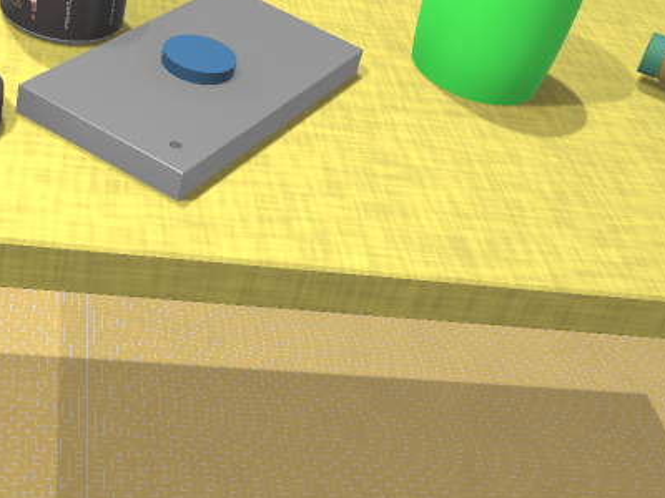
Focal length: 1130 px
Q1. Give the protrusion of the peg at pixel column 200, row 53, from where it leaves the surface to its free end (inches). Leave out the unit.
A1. 0.3

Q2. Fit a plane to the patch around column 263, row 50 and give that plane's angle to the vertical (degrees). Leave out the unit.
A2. 90

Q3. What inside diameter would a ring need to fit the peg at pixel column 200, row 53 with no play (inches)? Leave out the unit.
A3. 1.7

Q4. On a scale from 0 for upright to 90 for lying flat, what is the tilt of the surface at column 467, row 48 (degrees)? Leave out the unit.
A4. 4

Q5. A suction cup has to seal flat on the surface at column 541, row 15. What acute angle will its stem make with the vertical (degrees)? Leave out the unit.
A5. 89

